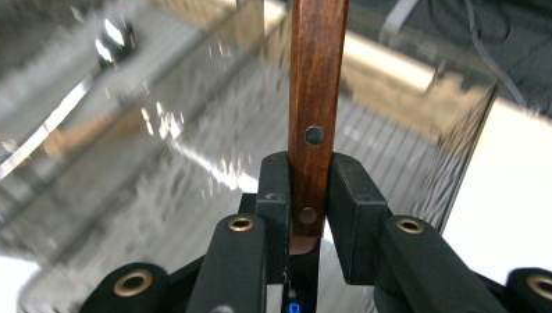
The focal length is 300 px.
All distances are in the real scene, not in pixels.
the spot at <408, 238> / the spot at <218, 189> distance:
19 centimeters.
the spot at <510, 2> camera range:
132 centimeters.
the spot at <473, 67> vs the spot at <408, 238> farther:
The spot at <473, 67>.
